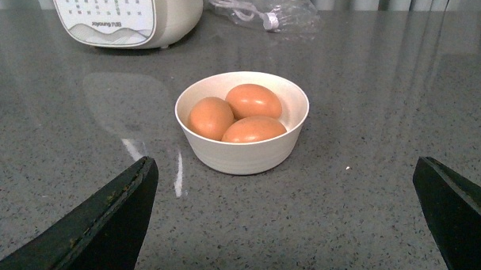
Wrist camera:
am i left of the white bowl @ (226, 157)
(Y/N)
N.
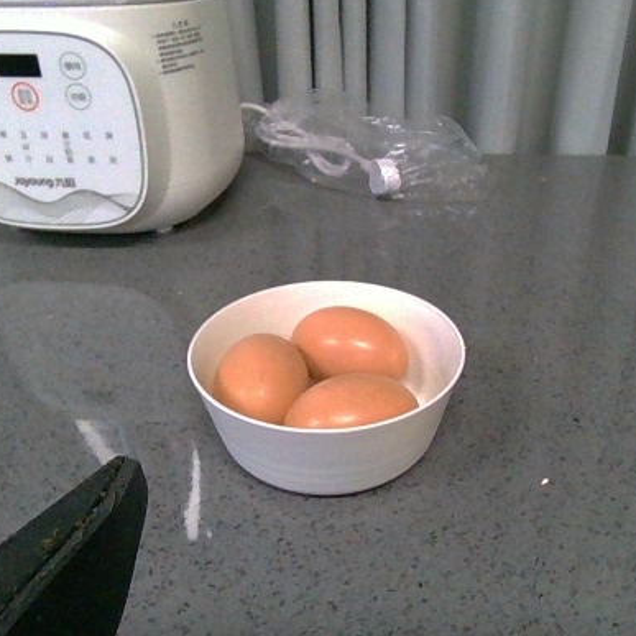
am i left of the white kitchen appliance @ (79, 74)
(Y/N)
N.
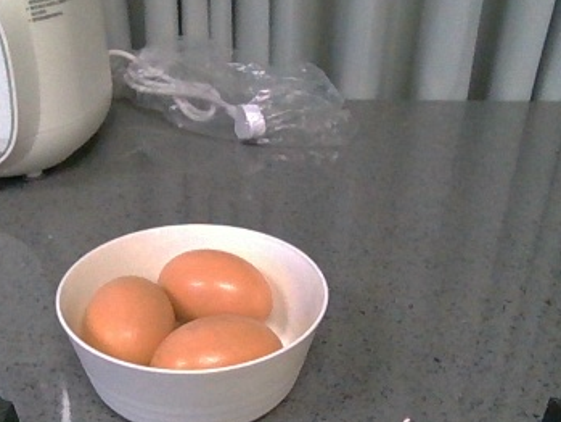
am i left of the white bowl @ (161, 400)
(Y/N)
N.
